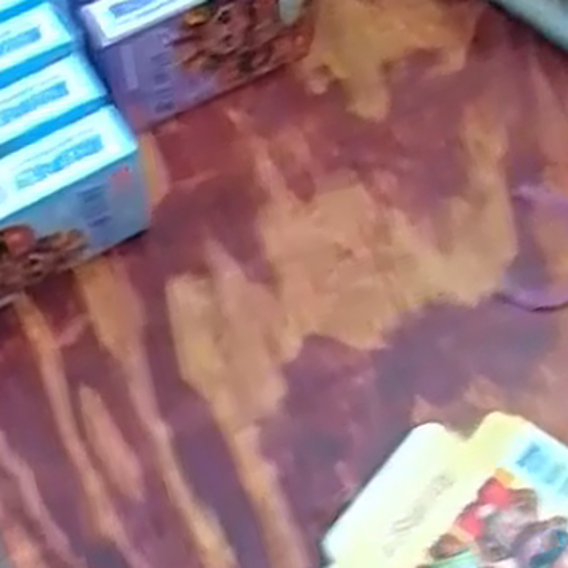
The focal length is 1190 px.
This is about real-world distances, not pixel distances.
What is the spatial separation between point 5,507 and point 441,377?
16.6 cm

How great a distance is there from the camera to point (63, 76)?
0.426 meters

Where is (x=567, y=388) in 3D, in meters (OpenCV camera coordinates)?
(0.106, 0.039, 0.447)

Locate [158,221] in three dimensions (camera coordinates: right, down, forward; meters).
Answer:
(-0.050, -0.025, 0.475)

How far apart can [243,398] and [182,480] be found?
39 millimetres

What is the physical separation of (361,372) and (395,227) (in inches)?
2.53

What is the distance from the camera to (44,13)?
436 millimetres

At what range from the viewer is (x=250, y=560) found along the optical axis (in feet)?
1.379

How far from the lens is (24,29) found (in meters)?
0.432

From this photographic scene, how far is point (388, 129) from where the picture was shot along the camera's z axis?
0.497 m

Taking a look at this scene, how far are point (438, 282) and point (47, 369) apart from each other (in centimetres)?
15.4

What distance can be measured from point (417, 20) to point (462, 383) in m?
0.167

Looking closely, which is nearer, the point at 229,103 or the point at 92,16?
the point at 92,16

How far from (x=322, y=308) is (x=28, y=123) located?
0.429 ft

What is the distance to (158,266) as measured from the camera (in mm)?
467

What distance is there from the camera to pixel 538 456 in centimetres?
43.1

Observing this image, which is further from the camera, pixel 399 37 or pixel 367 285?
pixel 399 37

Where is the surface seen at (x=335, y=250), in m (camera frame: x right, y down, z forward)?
(0.020, -0.013, 0.471)

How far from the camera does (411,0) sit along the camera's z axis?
20.62 inches

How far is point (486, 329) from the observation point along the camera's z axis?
458 mm

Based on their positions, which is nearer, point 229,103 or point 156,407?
point 156,407
